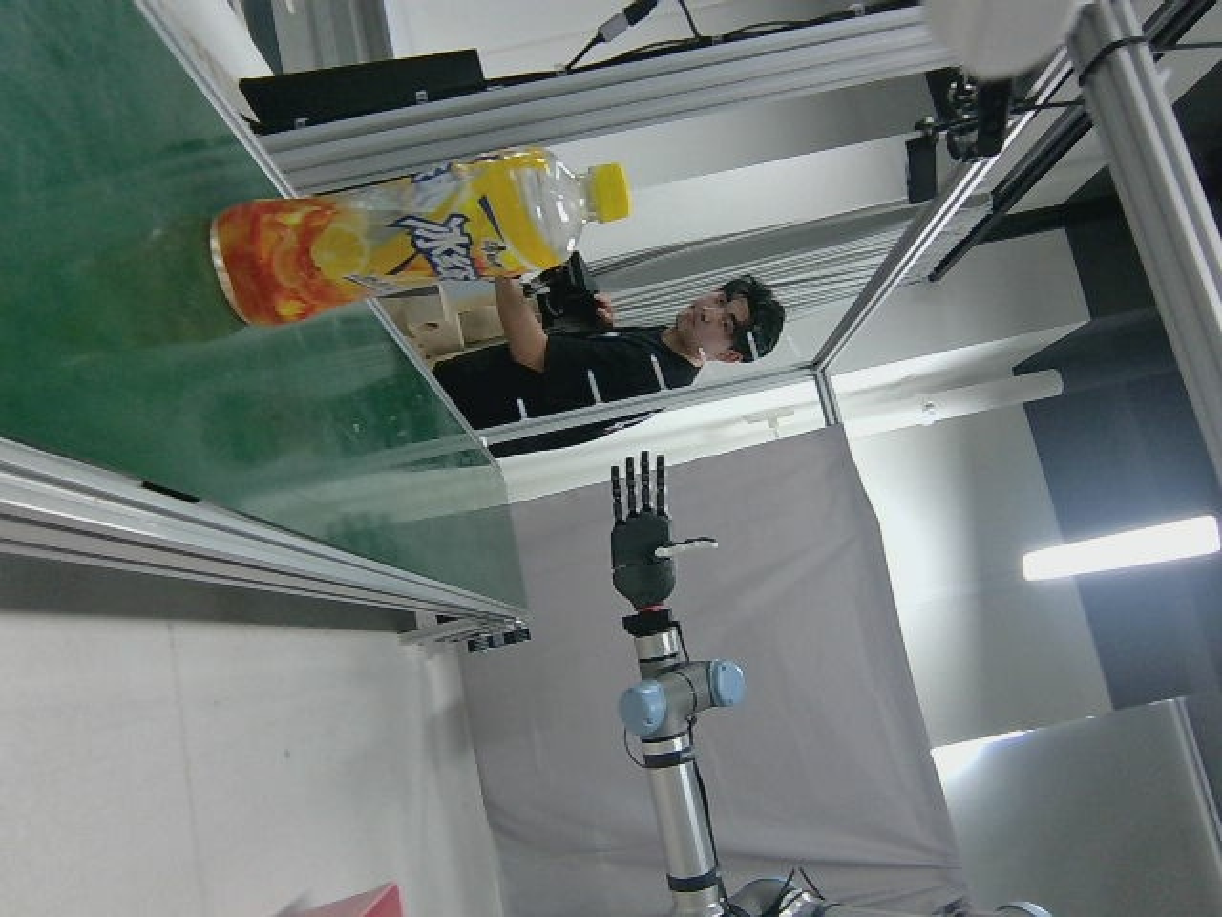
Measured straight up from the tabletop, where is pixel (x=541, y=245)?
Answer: 17.3cm
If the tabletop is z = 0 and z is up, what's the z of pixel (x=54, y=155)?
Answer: 0.0cm
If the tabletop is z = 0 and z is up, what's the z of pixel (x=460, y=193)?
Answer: 13.7cm
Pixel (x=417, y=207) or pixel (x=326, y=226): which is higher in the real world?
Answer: pixel (x=417, y=207)
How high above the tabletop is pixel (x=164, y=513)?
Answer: 0.0cm
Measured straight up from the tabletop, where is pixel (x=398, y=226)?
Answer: 10.1cm
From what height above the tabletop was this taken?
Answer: 17.8cm
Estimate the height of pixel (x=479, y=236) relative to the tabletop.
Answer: 14.2cm
